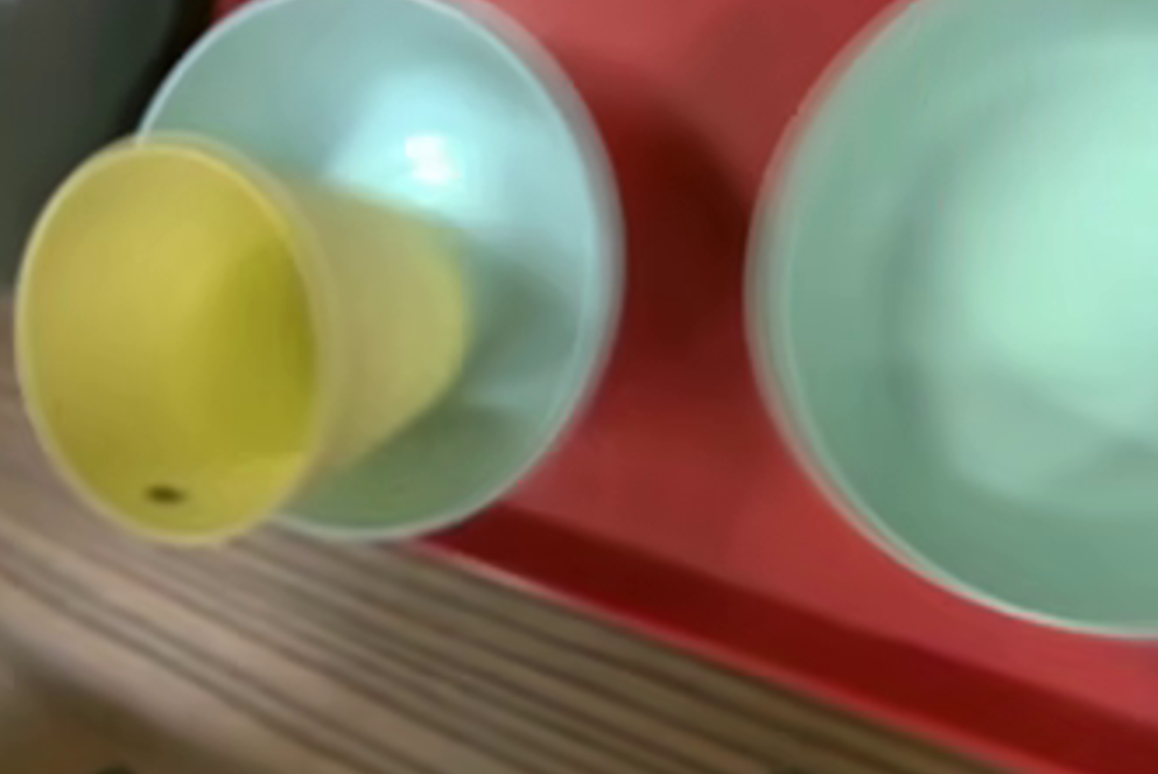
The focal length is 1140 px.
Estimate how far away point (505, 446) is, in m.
0.234
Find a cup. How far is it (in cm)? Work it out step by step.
Position in the image: (246, 327)
Opposite edges: (22, 285), (411, 422)
Span in pixels = √((411 - 22)² + (422 - 285)²) = 412 px
Real span ≈ 8.4 cm
Distance from the camera = focal length × real span / span in pixels = 1140 × 8.4 / 412 = 23.2 cm
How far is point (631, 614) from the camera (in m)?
0.260
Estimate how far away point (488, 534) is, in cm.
28.2
